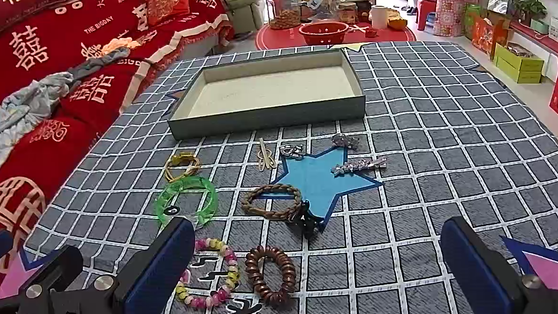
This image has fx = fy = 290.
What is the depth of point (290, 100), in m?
0.468
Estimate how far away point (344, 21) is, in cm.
130.0
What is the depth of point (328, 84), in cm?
50.8
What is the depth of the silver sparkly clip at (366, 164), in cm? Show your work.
True span ~ 6.3 cm
Edges: (331, 170), (386, 161)
Apparent span = sqrt((386 - 331)**2 + (170 - 161)**2) = 56 px
Depth = focal length * true span / apparent span = 290 * 6.3 / 56 = 32.6 cm
